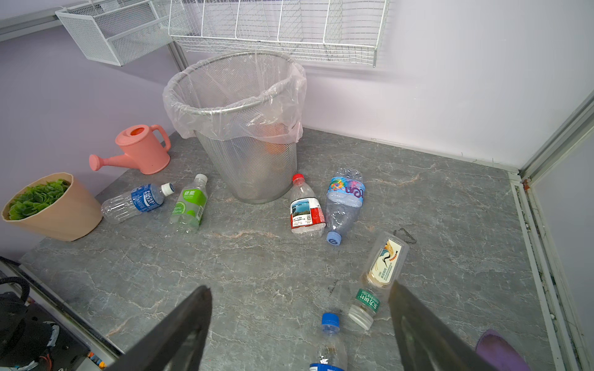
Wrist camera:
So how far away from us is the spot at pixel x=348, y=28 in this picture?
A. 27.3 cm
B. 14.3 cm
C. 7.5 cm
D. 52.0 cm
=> D.
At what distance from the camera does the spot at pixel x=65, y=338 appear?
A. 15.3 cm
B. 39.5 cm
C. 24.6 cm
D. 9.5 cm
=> B.
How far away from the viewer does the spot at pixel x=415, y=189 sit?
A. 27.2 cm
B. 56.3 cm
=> B.
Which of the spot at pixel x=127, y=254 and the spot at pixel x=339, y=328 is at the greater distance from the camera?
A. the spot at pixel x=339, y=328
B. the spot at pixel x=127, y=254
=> B.
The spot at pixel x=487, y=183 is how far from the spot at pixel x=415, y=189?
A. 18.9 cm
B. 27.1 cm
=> A.
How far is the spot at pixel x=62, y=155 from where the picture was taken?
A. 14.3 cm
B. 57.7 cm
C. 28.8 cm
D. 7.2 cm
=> B.
